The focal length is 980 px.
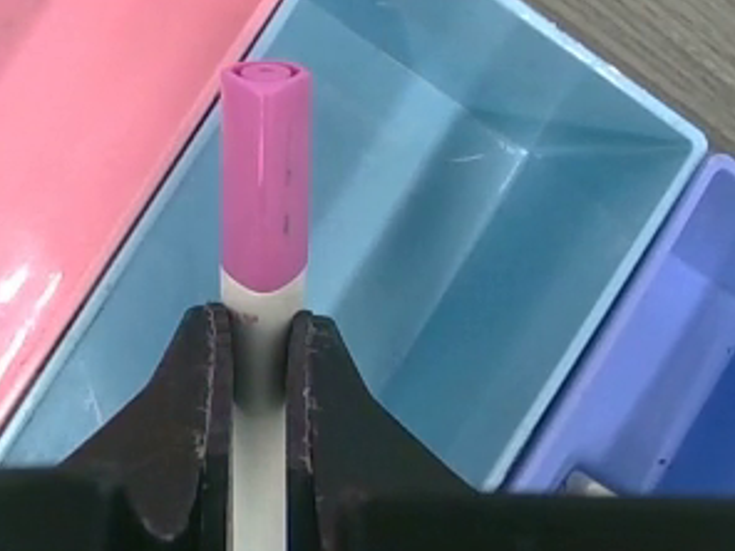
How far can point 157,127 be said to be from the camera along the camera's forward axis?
21.4cm

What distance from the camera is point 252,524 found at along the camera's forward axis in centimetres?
13.8

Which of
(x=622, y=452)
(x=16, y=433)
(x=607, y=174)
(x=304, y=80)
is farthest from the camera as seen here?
(x=622, y=452)

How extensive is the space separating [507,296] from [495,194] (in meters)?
0.037

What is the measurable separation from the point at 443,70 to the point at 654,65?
64 mm

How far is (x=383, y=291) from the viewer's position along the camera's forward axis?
0.229m

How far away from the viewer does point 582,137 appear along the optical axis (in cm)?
20.0

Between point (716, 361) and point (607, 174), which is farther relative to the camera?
point (716, 361)

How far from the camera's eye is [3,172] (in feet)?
0.684

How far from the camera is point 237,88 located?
0.124 meters

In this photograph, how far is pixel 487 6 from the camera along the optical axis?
0.162 metres

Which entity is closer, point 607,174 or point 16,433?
point 16,433

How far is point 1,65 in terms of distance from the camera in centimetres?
20.7

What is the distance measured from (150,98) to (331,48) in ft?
0.141

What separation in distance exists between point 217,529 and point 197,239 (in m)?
0.129

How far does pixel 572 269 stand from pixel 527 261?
0.022 meters

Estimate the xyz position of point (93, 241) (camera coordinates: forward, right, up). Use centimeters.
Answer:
(21.3, -6.1, 0.7)

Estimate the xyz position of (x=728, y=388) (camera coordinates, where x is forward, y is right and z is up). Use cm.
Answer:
(24.6, 8.7, -2.7)

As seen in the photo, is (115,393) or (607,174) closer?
(607,174)

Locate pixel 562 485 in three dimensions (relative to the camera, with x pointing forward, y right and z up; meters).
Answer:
(0.243, 0.047, -0.050)

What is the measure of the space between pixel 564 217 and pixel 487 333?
0.028 m

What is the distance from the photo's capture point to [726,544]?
0.034 m

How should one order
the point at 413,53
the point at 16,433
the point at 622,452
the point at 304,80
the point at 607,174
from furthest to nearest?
the point at 622,452 > the point at 413,53 > the point at 607,174 > the point at 16,433 > the point at 304,80
